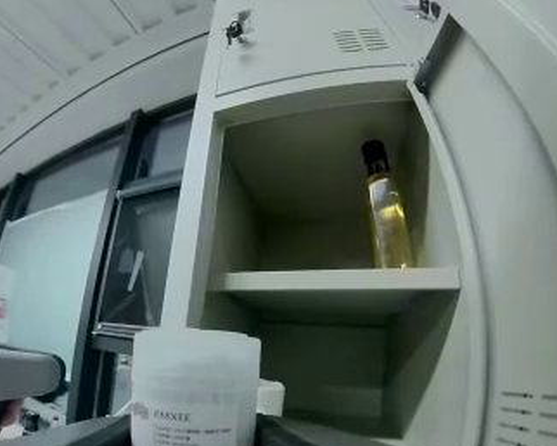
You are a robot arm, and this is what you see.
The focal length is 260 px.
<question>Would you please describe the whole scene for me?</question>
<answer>The view looks up at a pale metal locker with its door open, showing a shelf with a bottle of yellow liquid on it. A white plastic container with a printed label is in the foreground. Dark-framed windows or glass panels are on the left, beneath a light-coloured ceiling.</answer>
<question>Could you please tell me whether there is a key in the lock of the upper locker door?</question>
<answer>Yes, there is.</answer>
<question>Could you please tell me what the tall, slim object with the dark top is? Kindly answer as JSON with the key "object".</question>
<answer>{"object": "bottle"}</answer>
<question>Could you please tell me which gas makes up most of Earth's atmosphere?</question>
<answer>Nitrogen.</answer>
<question>Depth to the spot at x=63, y=172, please. (Unit: centimeters) Number only.</question>
<answer>182.7</answer>
